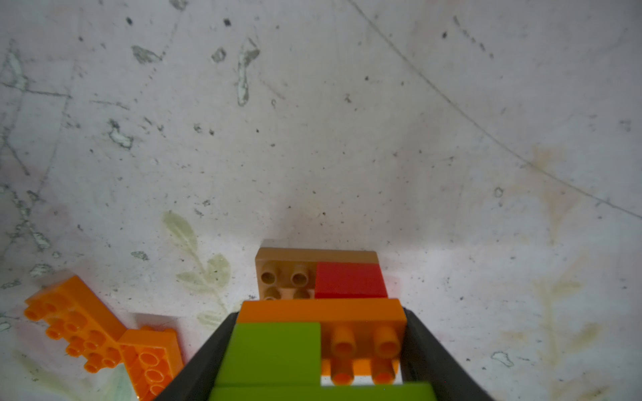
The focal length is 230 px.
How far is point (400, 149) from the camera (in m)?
0.101
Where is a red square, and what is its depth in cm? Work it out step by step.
Location: (344, 280)
Opposite edges: (315, 280), (383, 280)
Apparent size = 383 - 315 = 68 px
Actual size ≈ 3.2 cm
Distance from the camera = focal length · actual size / apparent size = 230 · 3.2 / 68 = 10.8 cm
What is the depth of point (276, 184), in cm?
11.0
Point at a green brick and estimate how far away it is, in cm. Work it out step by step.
Location: (273, 353)
Opposite edges: (225, 354), (320, 354)
Apparent size = 320 - 225 = 95 px
Actual size ≈ 3.1 cm
Distance from the camera = focal length · actual size / apparent size = 230 · 3.1 / 95 = 7.5 cm
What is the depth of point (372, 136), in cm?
9.9
